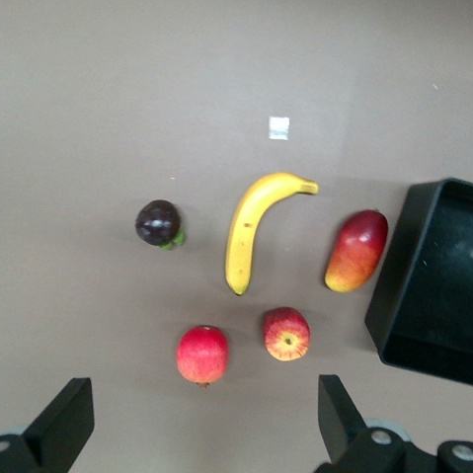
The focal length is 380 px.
> Distance of the pomegranate at (203, 347) from the lens, in cm?
Around 52.2 cm.
> Determine whether the pomegranate at (203, 347) is narrower than 10 cm. Answer yes or no.
Yes.
> Taking depth into account, what's the distance between the banana at (274, 187) and the pomegranate at (203, 347), in cm?
Around 23.6 cm.
> What's the camera's distance to the banana, in cm?
Around 50.5 cm.
